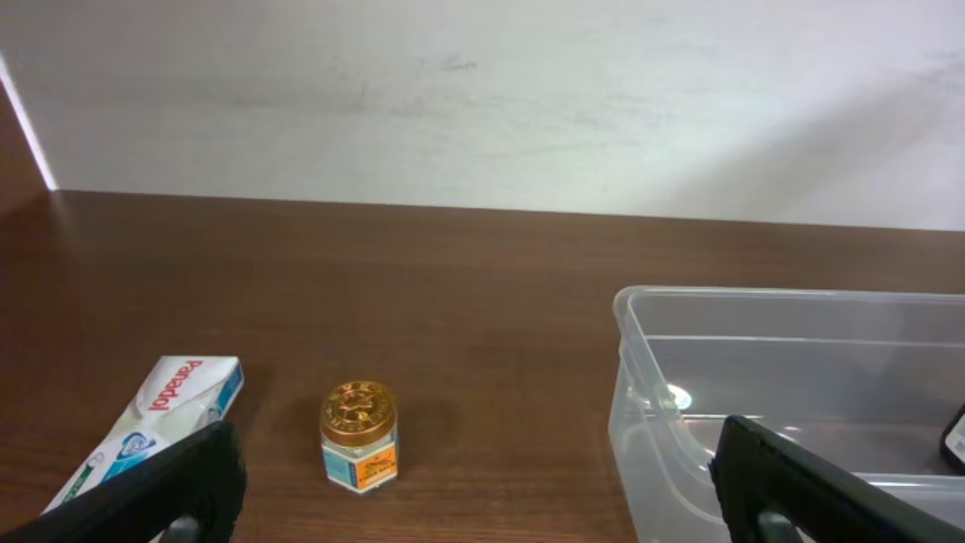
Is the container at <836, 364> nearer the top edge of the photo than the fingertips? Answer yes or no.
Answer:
Yes.
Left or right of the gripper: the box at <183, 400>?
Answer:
Going by the photo, left.
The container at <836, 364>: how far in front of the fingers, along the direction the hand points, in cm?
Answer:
18.1 cm.
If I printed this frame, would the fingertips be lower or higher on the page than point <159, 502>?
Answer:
In the frame, the fingertips appear higher than point <159, 502>.
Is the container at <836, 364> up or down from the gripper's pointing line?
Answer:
Move the gripper down.
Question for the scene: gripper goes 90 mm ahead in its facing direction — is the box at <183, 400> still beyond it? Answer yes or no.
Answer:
Yes
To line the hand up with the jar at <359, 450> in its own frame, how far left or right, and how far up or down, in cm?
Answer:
The gripper should go 6.5 cm left and 12.1 cm down.
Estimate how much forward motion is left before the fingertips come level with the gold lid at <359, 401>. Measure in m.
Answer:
0.135 m in the pointing direction.
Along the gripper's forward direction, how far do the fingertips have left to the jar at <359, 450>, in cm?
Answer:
The jar at <359, 450> is 11.5 cm ahead.
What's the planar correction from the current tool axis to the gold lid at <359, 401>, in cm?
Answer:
You'd move 6.7 cm left and 10.6 cm down.
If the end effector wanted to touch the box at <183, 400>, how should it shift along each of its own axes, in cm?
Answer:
Measured from the fingertips in the gripper's own frame, the box at <183, 400> lies 17.6 cm left, 11.9 cm down and 15.0 cm forward.
